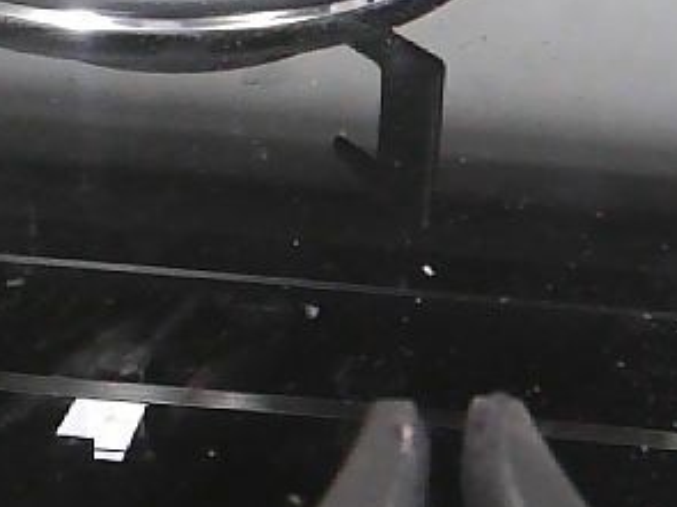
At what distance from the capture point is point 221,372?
18.0 centimetres

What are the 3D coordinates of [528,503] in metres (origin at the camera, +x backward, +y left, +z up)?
(-0.083, -0.014, -0.018)

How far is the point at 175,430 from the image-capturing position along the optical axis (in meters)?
0.17

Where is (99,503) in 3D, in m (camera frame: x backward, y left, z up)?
(-0.160, 0.032, -0.033)

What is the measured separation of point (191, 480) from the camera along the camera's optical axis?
16.3 cm

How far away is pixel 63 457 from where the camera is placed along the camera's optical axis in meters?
0.17

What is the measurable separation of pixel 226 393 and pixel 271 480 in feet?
0.06

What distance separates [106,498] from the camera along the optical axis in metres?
0.16

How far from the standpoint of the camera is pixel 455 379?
177 mm

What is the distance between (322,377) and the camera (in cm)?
17.8

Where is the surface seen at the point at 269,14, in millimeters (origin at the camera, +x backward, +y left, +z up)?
(-257, 16, 54)

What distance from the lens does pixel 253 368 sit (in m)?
0.18

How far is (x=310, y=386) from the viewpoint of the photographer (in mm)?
177
